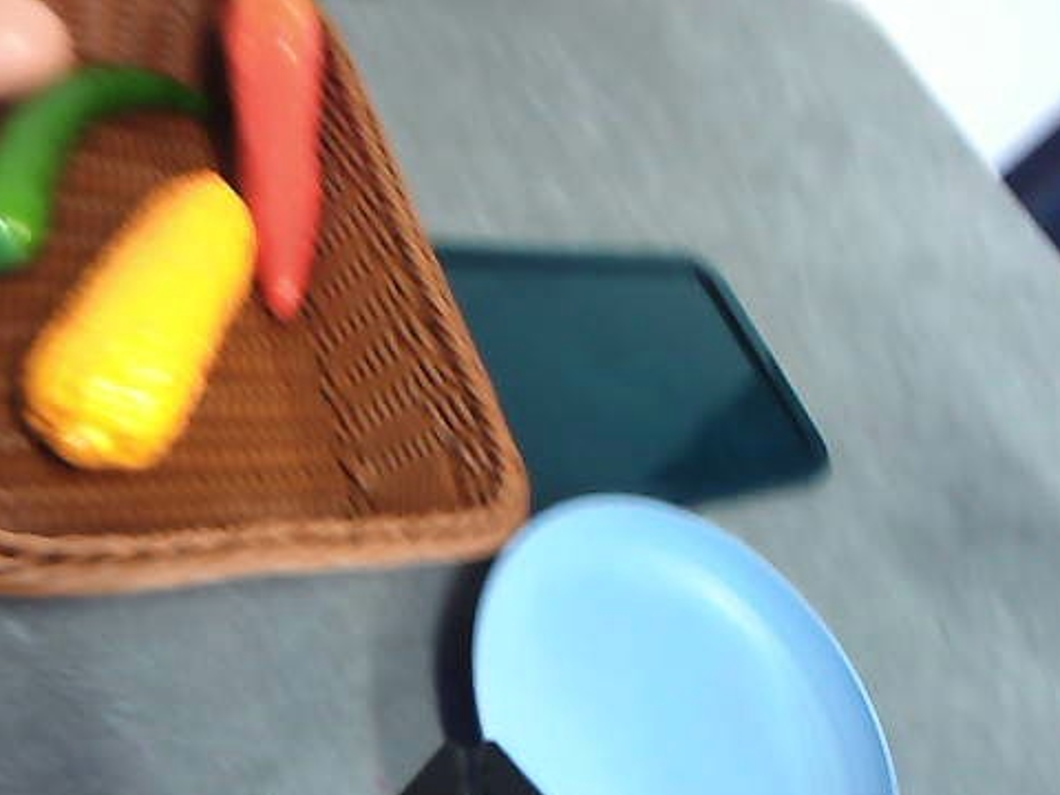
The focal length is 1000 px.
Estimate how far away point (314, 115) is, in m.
0.425
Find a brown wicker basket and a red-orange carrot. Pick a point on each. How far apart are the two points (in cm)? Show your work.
Brown wicker basket: at (389, 418), depth ≈ 38.2 cm
Red-orange carrot: at (277, 131), depth ≈ 40.6 cm
Difference across the image ≈ 12.8 cm
Depth difference = 40.6 − 38.2 = 2.4 cm
Total distance = √(difference across the image² + depth difference²) = √(12.8² + 2.4²) = 13.0 cm
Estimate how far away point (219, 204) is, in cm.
36.6
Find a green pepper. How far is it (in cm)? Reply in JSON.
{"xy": [36, 164], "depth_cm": 35.1}
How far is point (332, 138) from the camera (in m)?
0.428
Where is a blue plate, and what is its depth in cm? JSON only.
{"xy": [690, 736], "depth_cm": 41.3}
